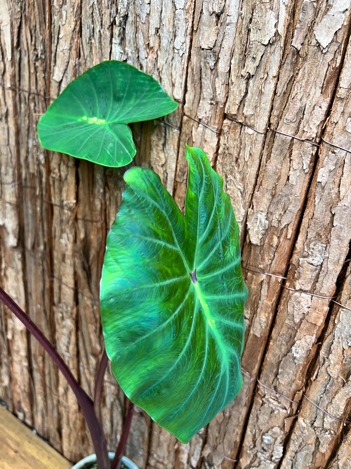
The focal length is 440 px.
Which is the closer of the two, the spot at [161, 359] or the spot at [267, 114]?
the spot at [161, 359]
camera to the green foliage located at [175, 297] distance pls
approx. 40.8 centimeters
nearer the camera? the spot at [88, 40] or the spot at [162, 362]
the spot at [162, 362]
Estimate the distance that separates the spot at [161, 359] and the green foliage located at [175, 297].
approx. 5.6 centimeters
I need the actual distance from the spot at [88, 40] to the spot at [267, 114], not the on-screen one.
approx. 24.7 centimeters
